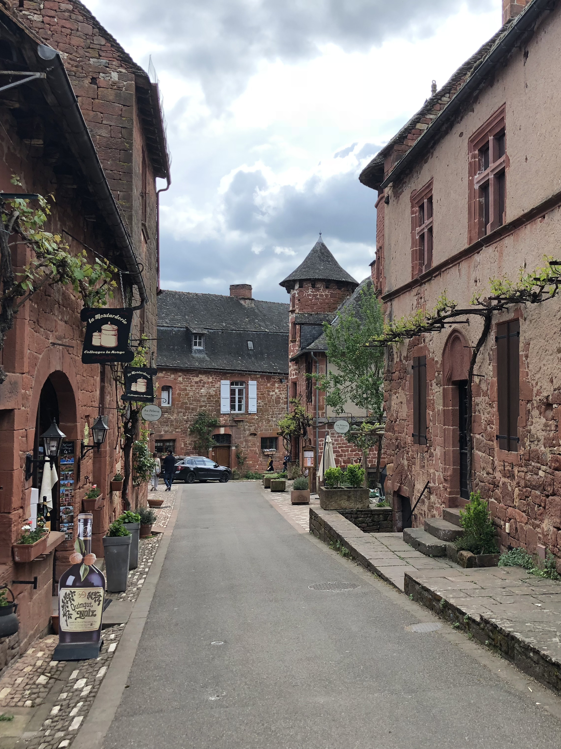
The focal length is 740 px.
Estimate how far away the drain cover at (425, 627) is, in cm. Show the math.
Edge pixels: (405, 629), (442, 626)
True span ≈ 36.4 cm
Apparent span = √((442 - 405)² + (629 - 626)²) = 37 px
Depth = focal length × true span / apparent span = 740 × 36.4 / 37 = 728.0 cm
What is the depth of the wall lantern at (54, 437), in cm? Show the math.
Edge pixels: (57, 424), (45, 454)
True span ≈ 33.0 cm
Apparent span = √((57 - 45)² + (454 - 424)²) = 32 px
Depth = focal length × true span / apparent span = 740 × 33.0 / 32 = 763.1 cm
